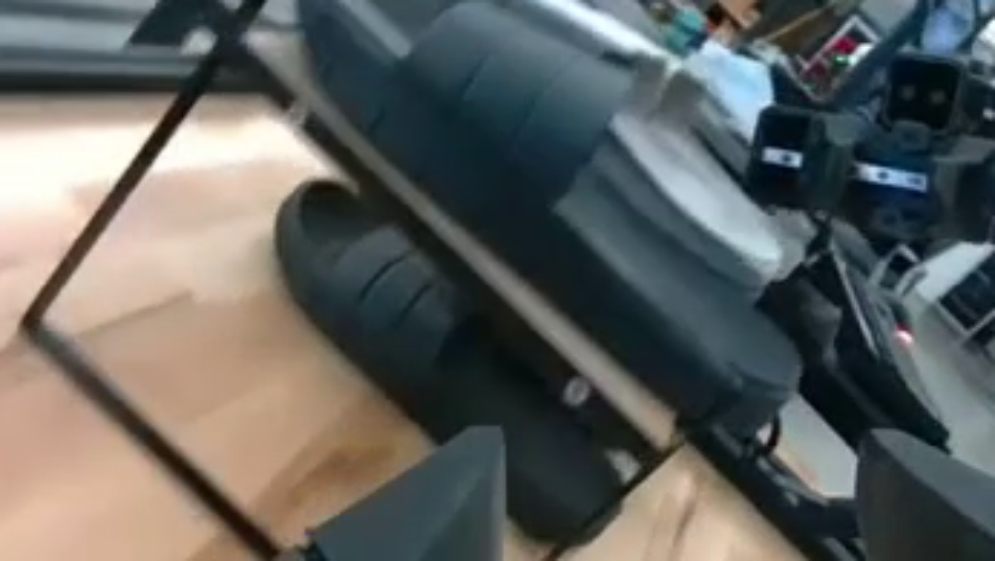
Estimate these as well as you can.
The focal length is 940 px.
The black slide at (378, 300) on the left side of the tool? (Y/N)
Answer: Y
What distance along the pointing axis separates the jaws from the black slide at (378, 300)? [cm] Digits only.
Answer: 34.7
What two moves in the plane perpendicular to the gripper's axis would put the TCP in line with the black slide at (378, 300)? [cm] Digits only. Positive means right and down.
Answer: (-12.4, 10.3)
